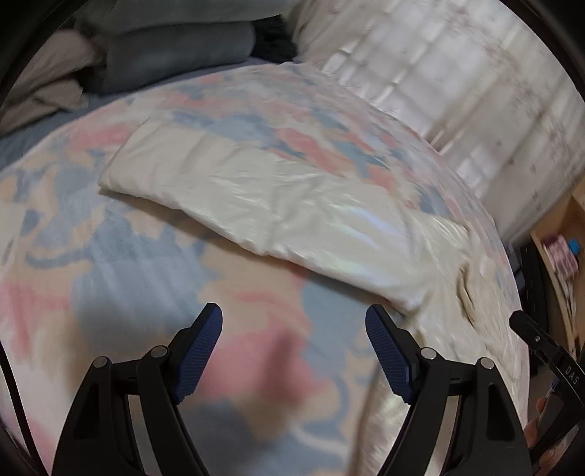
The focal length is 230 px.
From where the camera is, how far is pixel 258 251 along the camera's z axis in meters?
0.186

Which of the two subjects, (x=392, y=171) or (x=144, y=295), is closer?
(x=144, y=295)

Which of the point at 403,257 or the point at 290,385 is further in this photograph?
the point at 403,257

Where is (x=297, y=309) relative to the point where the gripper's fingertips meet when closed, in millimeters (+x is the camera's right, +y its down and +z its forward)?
(6, 18, 59)

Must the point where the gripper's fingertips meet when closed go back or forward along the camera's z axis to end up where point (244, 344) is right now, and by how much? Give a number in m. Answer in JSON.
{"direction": "forward", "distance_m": 0.023}

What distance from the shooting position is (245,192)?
205mm

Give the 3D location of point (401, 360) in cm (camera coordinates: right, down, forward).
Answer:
(3.8, 3.8, 6.4)

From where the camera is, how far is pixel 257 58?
25.95 inches

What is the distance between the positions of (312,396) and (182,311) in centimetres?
11.9

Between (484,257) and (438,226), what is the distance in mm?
239

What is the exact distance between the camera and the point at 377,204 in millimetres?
278

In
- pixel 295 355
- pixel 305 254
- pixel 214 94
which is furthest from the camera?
pixel 214 94

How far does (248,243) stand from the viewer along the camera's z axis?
0.600 ft

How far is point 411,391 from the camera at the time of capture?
0.052 m

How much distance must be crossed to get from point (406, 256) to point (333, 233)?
102mm

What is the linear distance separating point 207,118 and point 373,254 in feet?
1.027

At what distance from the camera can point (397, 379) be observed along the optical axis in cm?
6.3

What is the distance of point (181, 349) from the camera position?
0.067 meters

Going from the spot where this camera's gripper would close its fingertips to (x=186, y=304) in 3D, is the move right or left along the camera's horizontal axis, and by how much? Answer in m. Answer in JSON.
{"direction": "left", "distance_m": 0.076}

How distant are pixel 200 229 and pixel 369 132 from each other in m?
0.601

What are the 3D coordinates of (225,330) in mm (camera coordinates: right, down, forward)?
(-48, 60, 154)

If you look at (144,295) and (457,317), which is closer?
(144,295)

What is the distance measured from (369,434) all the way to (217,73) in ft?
2.342

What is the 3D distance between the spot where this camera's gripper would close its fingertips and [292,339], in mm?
58

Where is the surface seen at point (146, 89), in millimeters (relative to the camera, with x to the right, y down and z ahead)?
(-284, -314, 291)

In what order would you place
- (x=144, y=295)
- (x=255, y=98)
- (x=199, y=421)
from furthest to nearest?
(x=255, y=98) → (x=144, y=295) → (x=199, y=421)

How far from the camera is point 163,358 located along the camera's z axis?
6.1 centimetres
